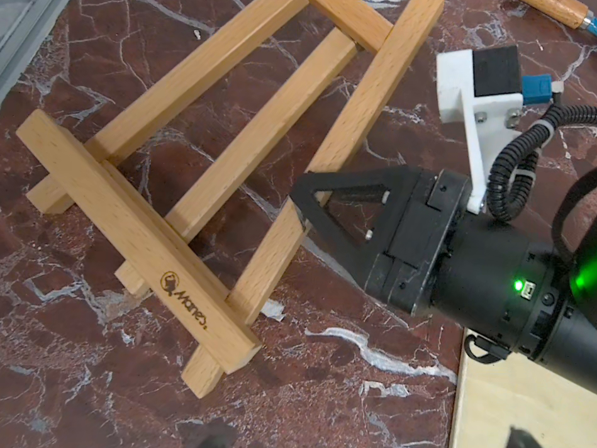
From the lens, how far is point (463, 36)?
1.258 feet

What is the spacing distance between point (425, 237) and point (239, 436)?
187 mm

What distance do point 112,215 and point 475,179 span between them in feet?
0.650

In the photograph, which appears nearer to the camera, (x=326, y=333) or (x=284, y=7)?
(x=284, y=7)

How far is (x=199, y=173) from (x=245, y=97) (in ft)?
0.231

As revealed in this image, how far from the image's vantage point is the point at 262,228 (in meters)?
0.324

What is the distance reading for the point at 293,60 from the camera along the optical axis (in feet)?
1.191

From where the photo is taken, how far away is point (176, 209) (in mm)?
274

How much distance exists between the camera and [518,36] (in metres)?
0.388

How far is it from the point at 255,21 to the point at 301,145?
95 mm

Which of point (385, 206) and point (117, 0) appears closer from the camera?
point (385, 206)

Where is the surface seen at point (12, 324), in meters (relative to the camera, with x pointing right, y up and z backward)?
(-0.176, -0.059, -0.300)

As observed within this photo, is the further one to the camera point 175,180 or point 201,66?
point 175,180

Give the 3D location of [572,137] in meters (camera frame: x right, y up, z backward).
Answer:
(0.259, 0.077, -0.363)

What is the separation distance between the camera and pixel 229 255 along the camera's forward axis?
318 mm

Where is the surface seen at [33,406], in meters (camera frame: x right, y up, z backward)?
(-0.157, -0.104, -0.289)

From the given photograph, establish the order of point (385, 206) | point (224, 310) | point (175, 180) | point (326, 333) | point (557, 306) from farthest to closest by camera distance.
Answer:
point (175, 180), point (326, 333), point (224, 310), point (385, 206), point (557, 306)

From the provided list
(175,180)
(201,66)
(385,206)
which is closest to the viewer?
(385,206)

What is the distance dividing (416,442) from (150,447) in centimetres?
17.4

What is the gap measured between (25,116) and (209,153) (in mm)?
127

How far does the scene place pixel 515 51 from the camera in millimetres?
212

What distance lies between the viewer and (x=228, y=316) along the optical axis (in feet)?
0.791

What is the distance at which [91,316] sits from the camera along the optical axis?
30.3 centimetres
